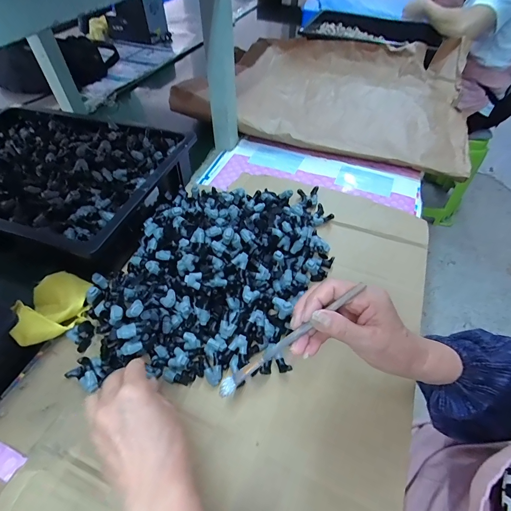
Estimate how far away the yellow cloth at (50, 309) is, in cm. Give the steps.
Edge pixels: (10, 336), (90, 283)
Actual size ≈ 12.9 cm
Apparent size = √((90 − 10)² + (336 − 283)²) = 96 px
Focal length ≈ 310 px
Depth = focal length × actual size ÷ apparent size = 310 × 12.9 ÷ 96 = 41.7 cm
